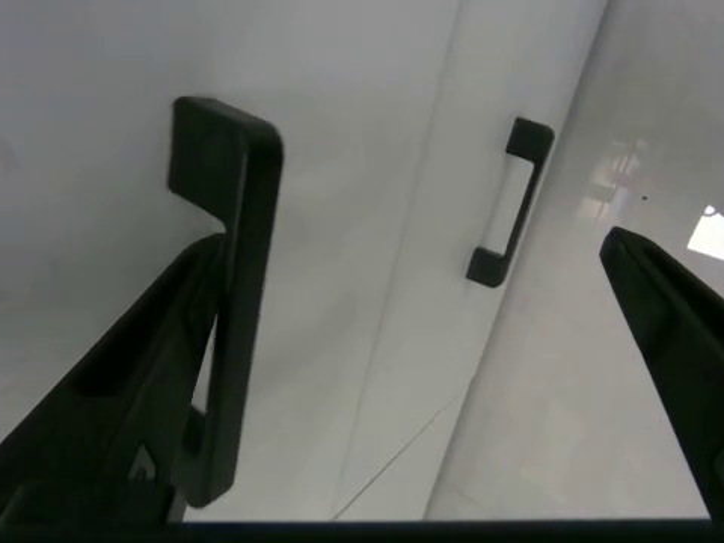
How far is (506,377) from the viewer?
0.542 metres

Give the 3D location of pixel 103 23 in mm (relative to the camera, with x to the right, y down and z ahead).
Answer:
(-50, -48, 98)

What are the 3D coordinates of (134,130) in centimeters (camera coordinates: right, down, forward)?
(-5.0, -3.1, 11.1)

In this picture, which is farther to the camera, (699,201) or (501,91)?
(699,201)

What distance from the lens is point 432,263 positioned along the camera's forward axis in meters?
0.300

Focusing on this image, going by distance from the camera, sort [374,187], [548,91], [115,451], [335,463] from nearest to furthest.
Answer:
1. [115,451]
2. [374,187]
3. [335,463]
4. [548,91]

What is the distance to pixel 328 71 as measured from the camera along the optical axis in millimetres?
160

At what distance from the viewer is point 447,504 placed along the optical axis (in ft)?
2.067

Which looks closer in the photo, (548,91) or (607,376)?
(548,91)

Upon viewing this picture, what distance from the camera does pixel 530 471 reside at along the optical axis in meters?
0.552

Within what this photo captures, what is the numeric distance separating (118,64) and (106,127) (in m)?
0.013

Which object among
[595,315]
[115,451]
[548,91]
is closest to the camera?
[115,451]

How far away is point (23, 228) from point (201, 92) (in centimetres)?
5.0

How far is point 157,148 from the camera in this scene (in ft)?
0.384

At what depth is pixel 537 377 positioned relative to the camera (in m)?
0.521

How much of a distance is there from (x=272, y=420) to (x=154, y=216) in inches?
4.74

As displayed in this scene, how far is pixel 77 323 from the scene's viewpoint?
11.8 centimetres

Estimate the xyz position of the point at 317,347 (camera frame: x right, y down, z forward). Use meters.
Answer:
(-0.020, 0.034, 0.223)

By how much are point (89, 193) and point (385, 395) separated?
0.799ft

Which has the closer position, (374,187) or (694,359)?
(694,359)

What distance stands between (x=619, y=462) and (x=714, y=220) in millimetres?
258

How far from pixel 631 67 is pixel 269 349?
0.399 m

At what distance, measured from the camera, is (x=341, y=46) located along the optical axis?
6.33 inches
